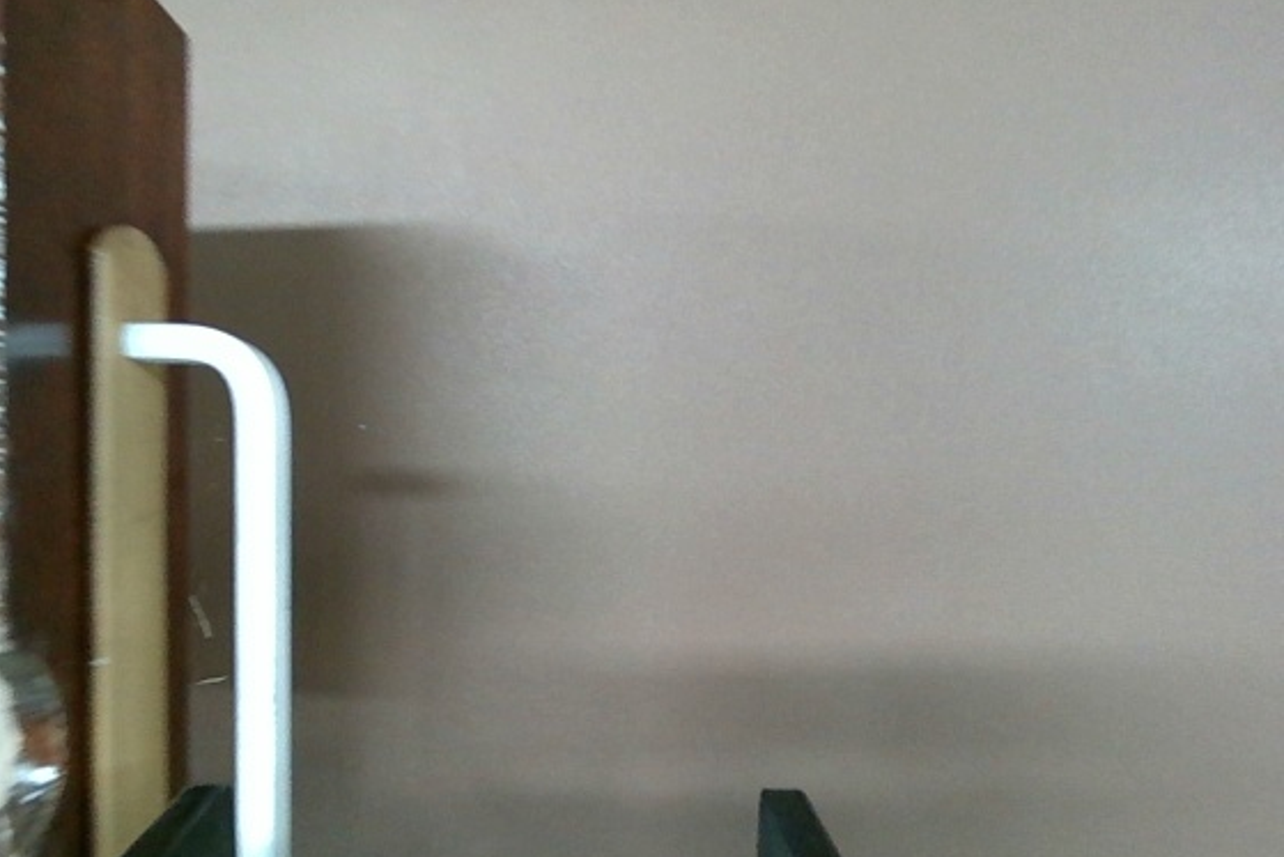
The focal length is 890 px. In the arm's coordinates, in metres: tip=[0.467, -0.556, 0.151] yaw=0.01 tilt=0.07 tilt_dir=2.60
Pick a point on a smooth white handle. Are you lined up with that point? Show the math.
Smooth white handle: pixel (164, 343)
Spot straight below the gripper: (554, 618)
Error right in the picture ≈ -0.054 m
Error up in the picture ≈ 0.087 m
Picture right, in the arm's axes = (cos(yaw), sin(yaw)) = (cos(0.01), sin(0.01)) = (1.000, 0.010)
Picture up, in the arm's axes = (-sin(yaw), cos(yaw)) = (-0.010, 1.000)
Move = error right · picture right + error up · picture up = -0.054 · (1.000, 0.010) + 0.087 · (-0.010, 1.000) = (-0.055, 0.086) m
Goal = tip + move = (0.467, -0.556) + (-0.055, 0.086) = (0.412, -0.470) m
Distance to move = √((-0.055)² + 0.086²) = 0.102 m
Lined up (within 0.02 m)? 0.102 ≥ 0.02, so no
